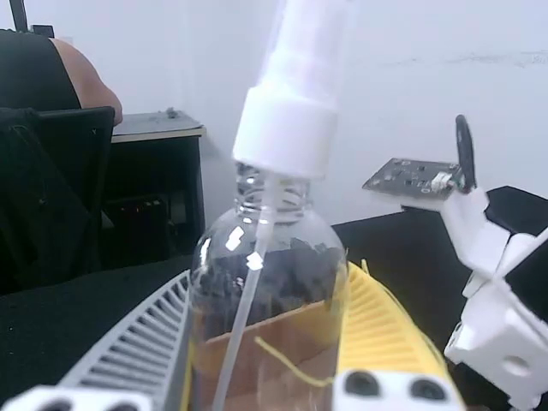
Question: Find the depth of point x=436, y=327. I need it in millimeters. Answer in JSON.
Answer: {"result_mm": 379}

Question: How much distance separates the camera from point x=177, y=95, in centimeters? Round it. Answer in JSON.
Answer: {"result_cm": 191}

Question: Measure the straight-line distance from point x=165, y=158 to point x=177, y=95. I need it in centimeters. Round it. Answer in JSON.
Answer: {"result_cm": 39}

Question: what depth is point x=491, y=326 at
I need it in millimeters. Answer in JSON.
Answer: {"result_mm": 171}

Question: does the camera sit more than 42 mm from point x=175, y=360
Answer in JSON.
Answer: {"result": true}

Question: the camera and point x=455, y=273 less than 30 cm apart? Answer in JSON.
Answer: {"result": false}

